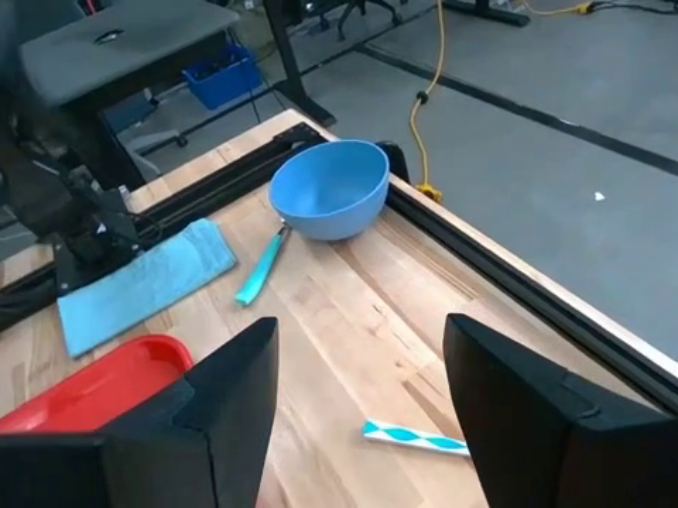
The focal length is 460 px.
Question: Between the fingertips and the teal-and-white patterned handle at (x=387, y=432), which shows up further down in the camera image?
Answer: In the camera image, the teal-and-white patterned handle at (x=387, y=432) appears further down.

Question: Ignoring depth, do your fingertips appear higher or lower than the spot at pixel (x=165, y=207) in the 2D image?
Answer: In the 2D image, the fingertips appear lower than the spot at pixel (x=165, y=207).

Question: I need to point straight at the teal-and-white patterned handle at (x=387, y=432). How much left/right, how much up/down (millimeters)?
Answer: It needs 49 mm to the right and 218 mm down.

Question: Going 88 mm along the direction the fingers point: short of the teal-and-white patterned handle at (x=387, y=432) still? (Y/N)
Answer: Y

